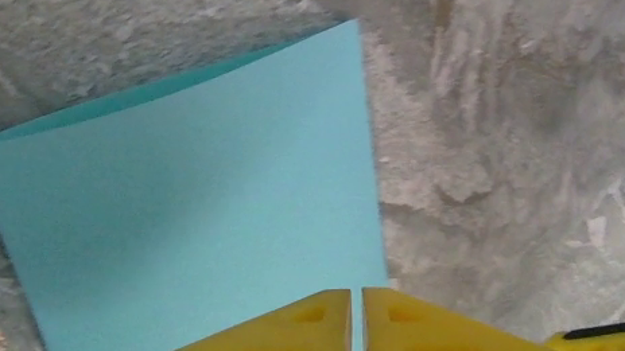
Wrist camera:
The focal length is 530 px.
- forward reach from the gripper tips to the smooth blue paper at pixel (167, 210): 3 centimeters
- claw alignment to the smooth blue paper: left 4 centimeters; up 0 centimeters
